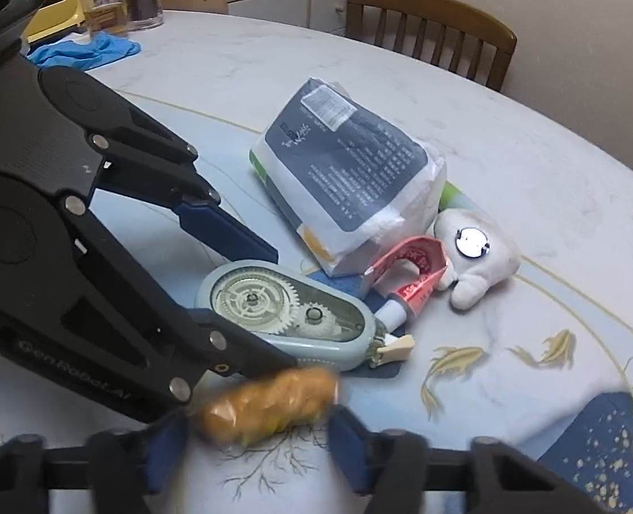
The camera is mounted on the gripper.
Question: What's the distance to the blue cloth at pixel x=86, y=52 from the camera position?
A) 201.9 centimeters
B) 42.6 centimeters
C) 92.7 centimeters
D) 439.6 centimeters
Answer: B

Question: Which lies at the greater depth: the small wrapped orange snack at pixel x=271, y=401 or pixel x=32, y=293?
A) the small wrapped orange snack at pixel x=271, y=401
B) pixel x=32, y=293
Answer: A

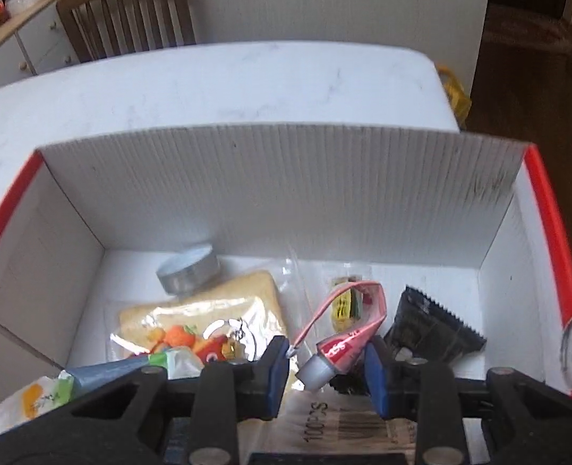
Question: What's the distance to the round tin at pixel x=188, y=269 from the camera position?
A) 23.0 centimeters
B) 35.6 centimeters
C) 84.7 centimeters
D) 54.9 centimeters
Answer: A

Question: Which lies at the greater depth: the red tube at pixel x=345, y=345 or the black sachet at pixel x=435, y=330?
A) the black sachet
B) the red tube
Answer: A

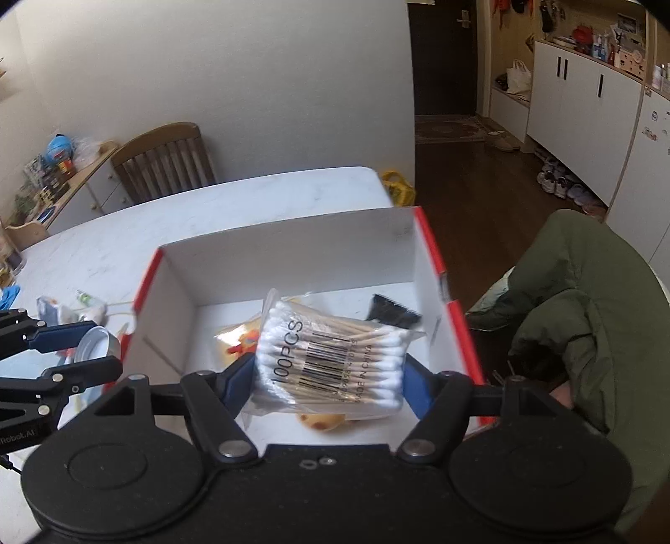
Question: What's the distance to pixel x=428, y=32 from the camera position?
A) 115.3 centimeters
B) 189.0 centimeters
Answer: B

Question: Which lies at the greater depth: the swabs at pixel x=335, y=360 or the box at pixel x=293, y=247?
A) the swabs
B) the box
Answer: B

